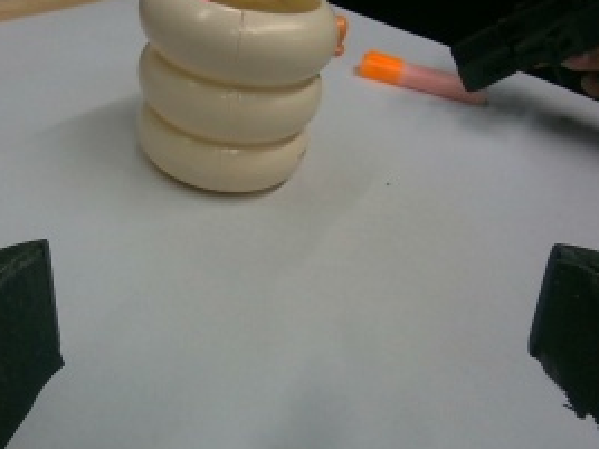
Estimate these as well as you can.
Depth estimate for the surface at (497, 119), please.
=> Looks like 45.2 centimeters.
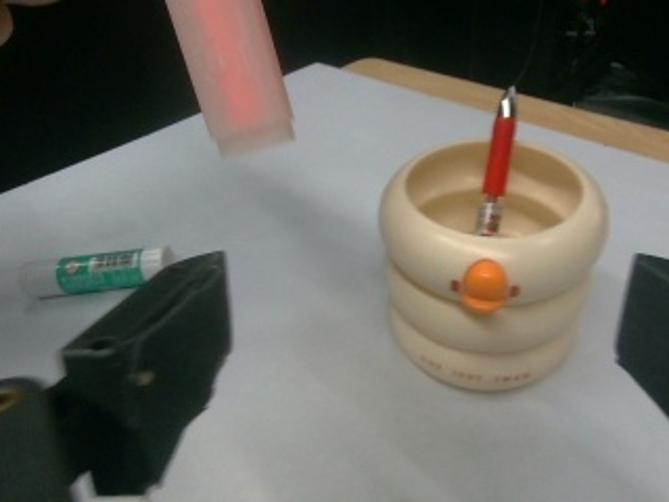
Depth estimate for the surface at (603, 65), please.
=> Looks like 178.0 centimeters.
